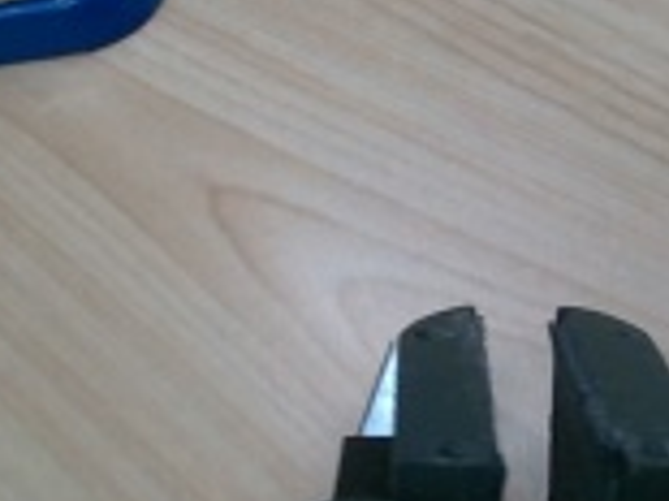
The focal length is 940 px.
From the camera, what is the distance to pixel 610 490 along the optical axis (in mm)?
70

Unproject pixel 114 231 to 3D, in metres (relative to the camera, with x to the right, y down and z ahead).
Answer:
(-0.035, -0.003, 0.156)

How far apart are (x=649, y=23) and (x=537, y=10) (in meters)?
0.020

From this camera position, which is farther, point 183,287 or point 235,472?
point 183,287

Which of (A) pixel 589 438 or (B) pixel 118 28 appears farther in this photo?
(B) pixel 118 28

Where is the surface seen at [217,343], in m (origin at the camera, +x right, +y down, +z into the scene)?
(-0.016, 0.014, 0.137)

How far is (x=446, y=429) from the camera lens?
0.077 metres

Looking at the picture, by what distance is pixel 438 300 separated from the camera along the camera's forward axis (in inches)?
5.24

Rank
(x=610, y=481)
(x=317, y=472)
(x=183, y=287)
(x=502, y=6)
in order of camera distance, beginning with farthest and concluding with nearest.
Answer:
(x=502, y=6) > (x=183, y=287) > (x=317, y=472) > (x=610, y=481)

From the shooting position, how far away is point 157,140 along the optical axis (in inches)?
6.56

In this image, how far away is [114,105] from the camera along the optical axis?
17.5cm

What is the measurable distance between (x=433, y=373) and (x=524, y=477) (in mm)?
35

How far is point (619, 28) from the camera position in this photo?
158 millimetres

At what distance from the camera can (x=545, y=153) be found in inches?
5.69

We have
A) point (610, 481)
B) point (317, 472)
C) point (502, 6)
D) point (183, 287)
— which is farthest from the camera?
point (502, 6)

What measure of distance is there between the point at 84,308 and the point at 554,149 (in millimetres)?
76

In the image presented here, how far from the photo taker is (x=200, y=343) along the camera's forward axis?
0.453 ft

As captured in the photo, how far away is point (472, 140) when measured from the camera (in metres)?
0.150

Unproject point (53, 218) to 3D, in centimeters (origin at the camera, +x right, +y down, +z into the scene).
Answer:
(-4.5, -0.5, 16.1)

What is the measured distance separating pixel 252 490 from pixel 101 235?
0.054m

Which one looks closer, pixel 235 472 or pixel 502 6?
pixel 235 472

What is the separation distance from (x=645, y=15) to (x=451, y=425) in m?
0.106

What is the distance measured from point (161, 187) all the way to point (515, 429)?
0.074 metres
